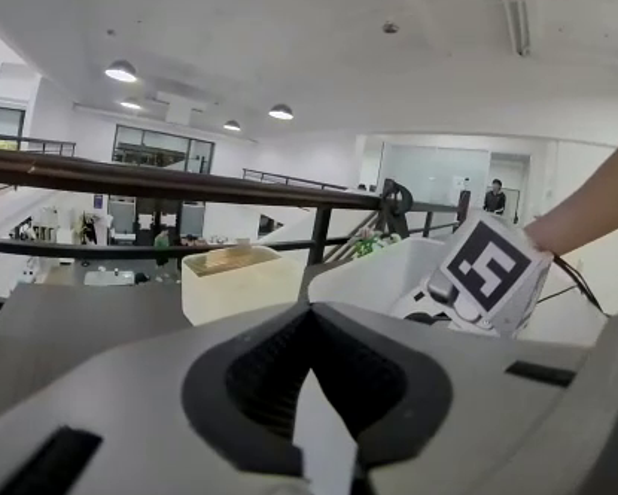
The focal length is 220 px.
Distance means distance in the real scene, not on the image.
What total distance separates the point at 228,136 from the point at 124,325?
6.845 metres

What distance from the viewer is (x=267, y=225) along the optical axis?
735.1 centimetres

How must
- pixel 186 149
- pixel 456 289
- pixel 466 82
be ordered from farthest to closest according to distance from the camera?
1. pixel 186 149
2. pixel 466 82
3. pixel 456 289

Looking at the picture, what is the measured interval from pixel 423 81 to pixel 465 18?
1.259m

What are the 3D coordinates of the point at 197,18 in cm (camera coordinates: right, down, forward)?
(-184.7, -353.5, 215.7)

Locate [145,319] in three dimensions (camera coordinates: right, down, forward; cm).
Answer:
(-29.3, 14.6, 36.4)

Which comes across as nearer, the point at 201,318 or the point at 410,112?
the point at 201,318

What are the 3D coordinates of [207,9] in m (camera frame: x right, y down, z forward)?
(-1.583, -3.481, 1.991)

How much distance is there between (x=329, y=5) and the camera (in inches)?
75.28

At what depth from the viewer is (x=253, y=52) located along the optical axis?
3.168 m

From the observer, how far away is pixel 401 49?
2.609 metres

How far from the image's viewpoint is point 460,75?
7.889 ft

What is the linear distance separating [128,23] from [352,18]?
3830mm

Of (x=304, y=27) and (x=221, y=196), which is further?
(x=304, y=27)

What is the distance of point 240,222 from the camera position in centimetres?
722.8

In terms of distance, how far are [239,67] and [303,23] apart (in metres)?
2.063

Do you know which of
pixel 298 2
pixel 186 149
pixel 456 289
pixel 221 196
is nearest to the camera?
pixel 456 289

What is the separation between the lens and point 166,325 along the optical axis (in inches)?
14.61

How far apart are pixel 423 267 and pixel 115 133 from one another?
774.8 cm

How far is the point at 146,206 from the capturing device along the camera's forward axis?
6.419 meters

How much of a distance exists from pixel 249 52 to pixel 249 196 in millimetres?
4433

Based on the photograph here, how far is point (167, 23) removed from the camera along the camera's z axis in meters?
2.146
